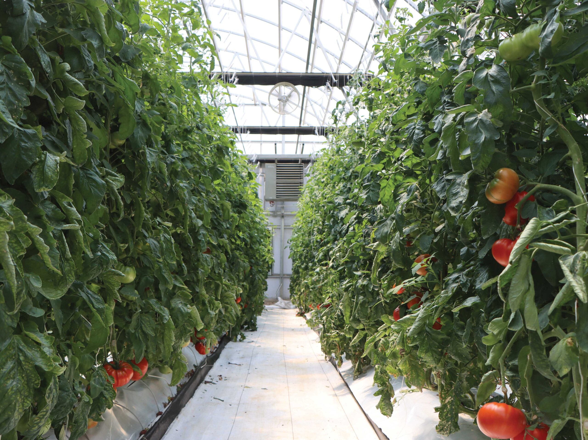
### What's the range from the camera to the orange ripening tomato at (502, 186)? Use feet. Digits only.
4.0

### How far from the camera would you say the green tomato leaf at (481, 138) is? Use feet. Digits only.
3.9

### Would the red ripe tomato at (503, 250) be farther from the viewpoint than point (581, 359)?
yes

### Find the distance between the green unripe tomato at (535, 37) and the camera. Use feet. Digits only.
3.7

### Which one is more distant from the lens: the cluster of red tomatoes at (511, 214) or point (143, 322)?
point (143, 322)

